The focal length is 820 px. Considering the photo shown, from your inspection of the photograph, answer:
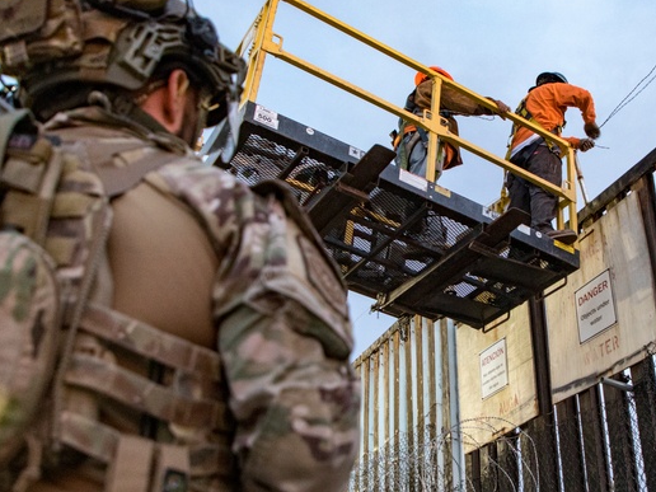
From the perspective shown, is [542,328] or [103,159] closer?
[103,159]

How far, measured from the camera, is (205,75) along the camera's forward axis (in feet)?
7.80

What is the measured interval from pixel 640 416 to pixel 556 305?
5.99ft

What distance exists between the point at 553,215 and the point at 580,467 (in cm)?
236

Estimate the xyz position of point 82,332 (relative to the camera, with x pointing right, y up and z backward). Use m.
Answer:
(-0.45, -0.16, -1.61)

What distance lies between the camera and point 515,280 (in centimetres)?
728

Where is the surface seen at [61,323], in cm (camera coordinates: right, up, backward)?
(-48, -14, -157)

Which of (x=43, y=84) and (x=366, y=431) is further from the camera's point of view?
(x=366, y=431)

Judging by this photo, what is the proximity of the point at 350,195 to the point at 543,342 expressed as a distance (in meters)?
3.27

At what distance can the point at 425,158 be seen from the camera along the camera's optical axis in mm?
7524

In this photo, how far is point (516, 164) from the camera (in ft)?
26.0

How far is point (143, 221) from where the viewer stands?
1.80 meters

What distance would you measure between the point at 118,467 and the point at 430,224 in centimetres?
547

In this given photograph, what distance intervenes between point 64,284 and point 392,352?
9729 mm

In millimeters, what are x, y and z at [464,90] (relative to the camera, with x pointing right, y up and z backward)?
(1276, 1441, -7594)

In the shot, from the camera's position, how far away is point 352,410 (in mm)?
1688

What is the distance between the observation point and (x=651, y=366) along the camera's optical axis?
6678mm

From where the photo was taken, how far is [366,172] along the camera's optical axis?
599 centimetres

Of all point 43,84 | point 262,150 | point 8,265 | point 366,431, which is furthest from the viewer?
point 366,431

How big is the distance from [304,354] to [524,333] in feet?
23.7

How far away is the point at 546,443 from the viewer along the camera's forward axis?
25.3 ft

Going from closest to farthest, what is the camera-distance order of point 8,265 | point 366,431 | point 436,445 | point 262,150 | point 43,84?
point 8,265
point 43,84
point 262,150
point 436,445
point 366,431

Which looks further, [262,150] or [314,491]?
[262,150]
